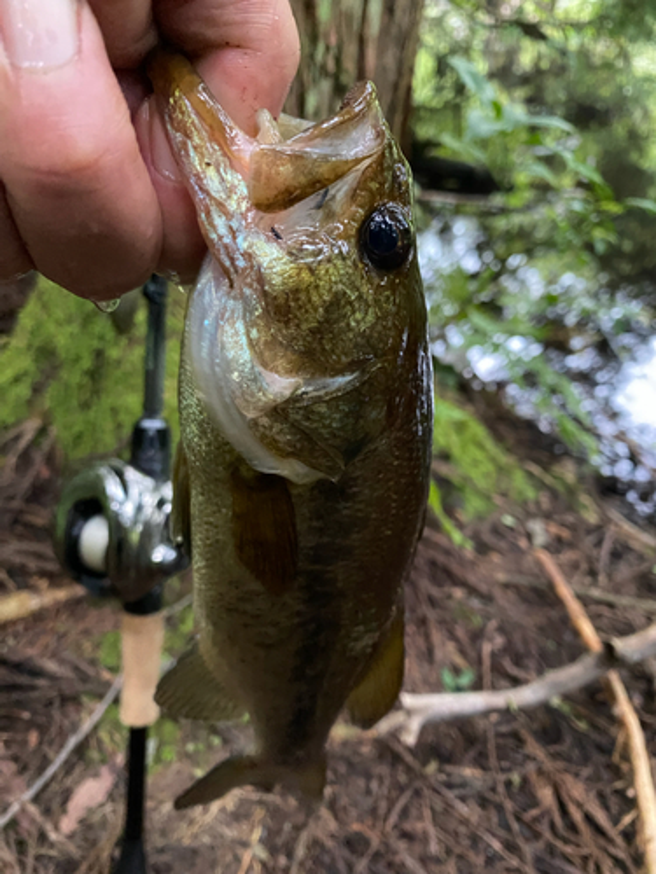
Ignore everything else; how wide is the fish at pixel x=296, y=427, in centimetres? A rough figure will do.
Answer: 7
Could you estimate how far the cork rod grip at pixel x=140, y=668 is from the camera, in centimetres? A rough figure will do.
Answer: 32
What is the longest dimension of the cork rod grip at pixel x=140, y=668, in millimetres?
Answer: 44
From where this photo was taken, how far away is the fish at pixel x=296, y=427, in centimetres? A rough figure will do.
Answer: 22
